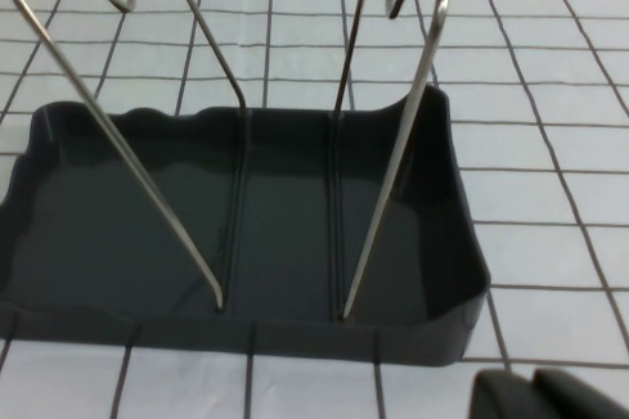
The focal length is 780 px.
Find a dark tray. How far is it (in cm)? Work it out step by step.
Location: (273, 188)
Opposite edges: (6, 198), (472, 229)
Size in the image = √((472 - 6)² + (229 - 198)²) = 467 px
True size ≈ 21.9 cm
Depth = focal length × true size / size in the image = 780 × 21.9 / 467 = 36.6 cm
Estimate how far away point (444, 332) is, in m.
0.30
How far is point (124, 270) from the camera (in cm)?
35.3
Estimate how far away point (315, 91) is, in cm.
46.3
